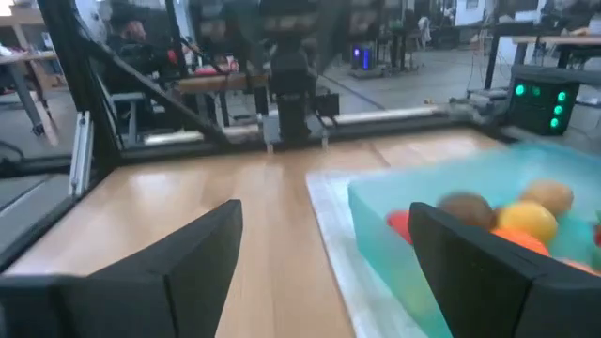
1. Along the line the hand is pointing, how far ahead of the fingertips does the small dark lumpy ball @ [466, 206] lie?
0.152 meters
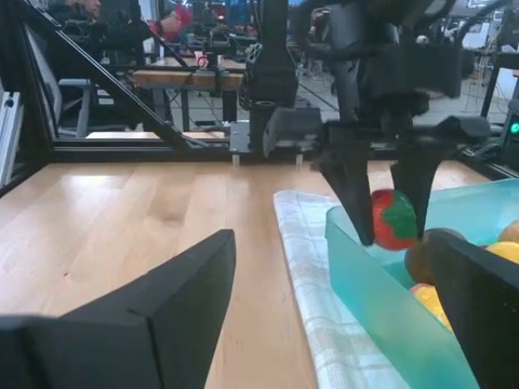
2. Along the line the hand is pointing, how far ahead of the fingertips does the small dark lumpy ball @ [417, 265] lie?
0.149 meters
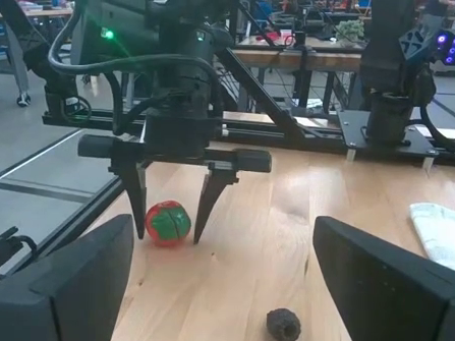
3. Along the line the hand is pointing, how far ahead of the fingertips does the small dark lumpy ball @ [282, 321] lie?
0.085 meters
